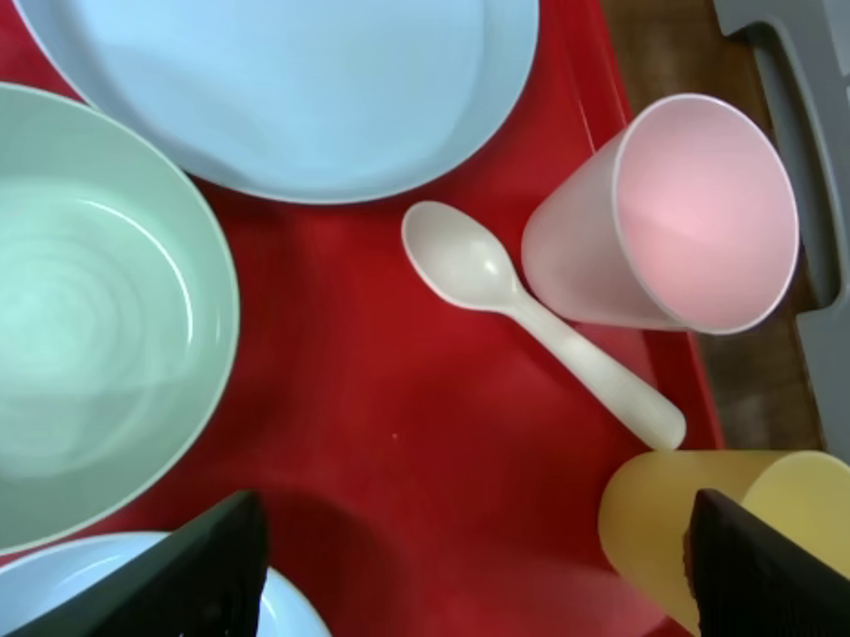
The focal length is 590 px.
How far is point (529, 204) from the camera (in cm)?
25.5
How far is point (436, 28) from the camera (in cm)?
24.5
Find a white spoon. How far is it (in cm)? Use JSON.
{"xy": [540, 320], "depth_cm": 24.3}
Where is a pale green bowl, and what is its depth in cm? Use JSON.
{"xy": [31, 329], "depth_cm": 18.6}
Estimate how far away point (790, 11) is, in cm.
28.1
